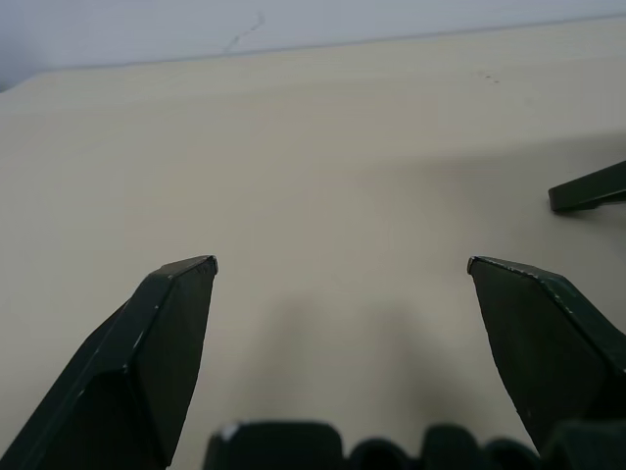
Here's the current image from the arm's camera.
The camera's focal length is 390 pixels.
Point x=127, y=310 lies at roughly 67 millimeters from the camera.
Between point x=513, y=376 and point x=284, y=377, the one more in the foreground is point x=513, y=376.
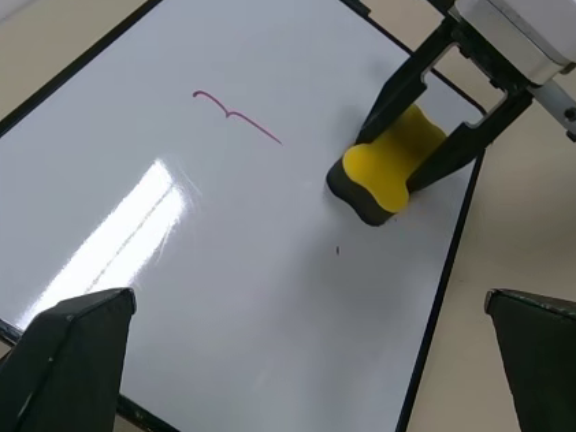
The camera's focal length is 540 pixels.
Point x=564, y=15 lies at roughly 163 millimeters from the camera.
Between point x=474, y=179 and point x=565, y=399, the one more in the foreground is point x=565, y=399.
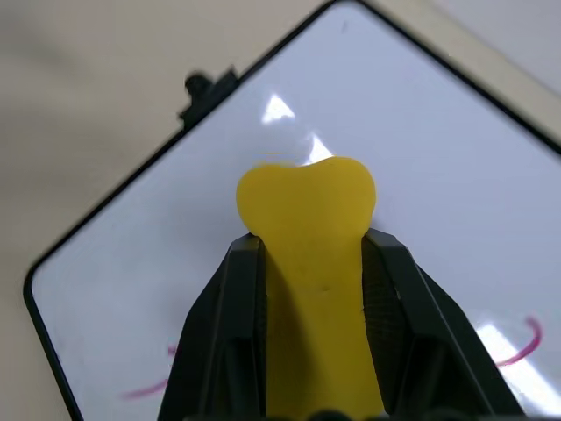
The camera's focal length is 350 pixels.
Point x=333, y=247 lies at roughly 91 millimeters from the camera.
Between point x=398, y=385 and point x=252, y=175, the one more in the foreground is point x=398, y=385.
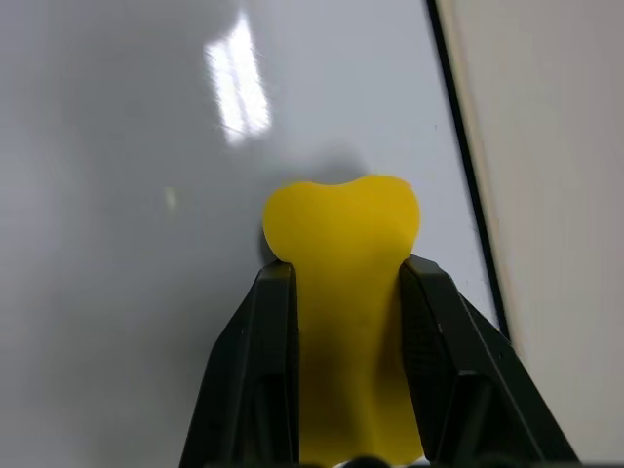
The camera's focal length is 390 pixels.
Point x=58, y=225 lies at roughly 103 millimeters from the camera.
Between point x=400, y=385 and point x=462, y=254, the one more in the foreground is point x=400, y=385.
